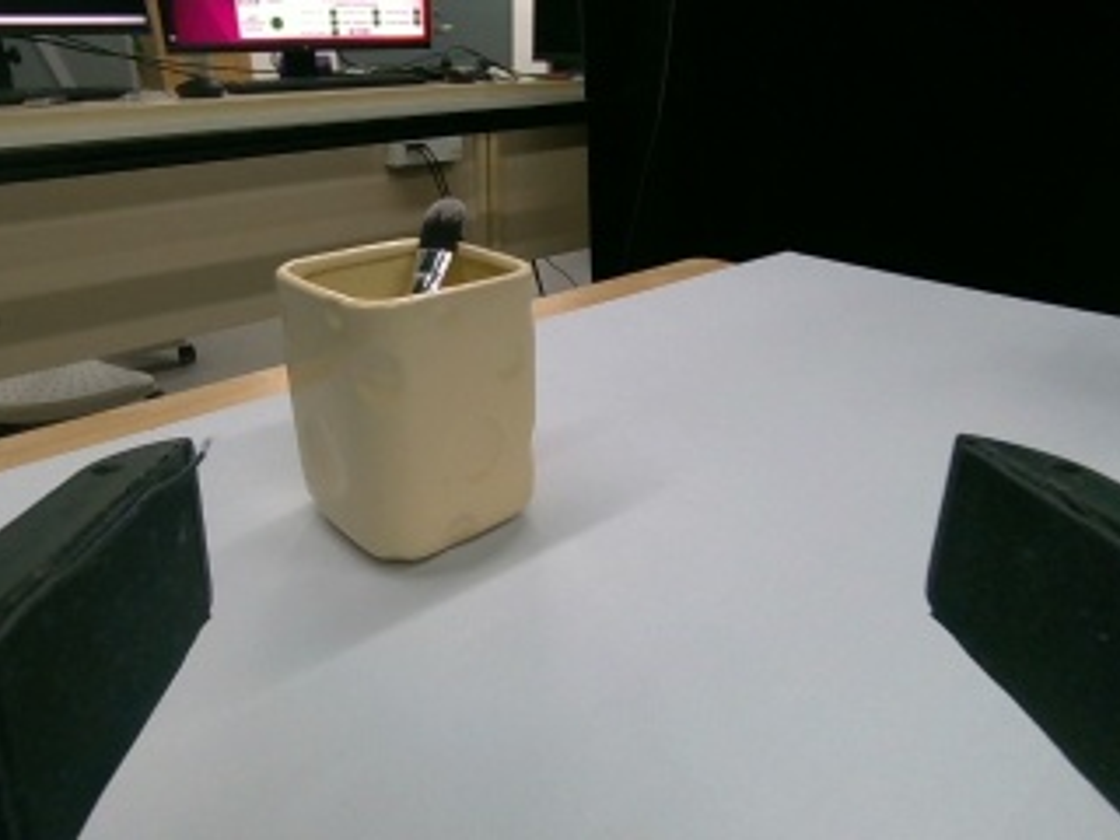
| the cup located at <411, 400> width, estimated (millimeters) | 98 |
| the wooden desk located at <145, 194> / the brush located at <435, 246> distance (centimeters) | 121.2 |
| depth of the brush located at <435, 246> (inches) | 12.7 |
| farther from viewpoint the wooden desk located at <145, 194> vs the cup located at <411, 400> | wooden desk |
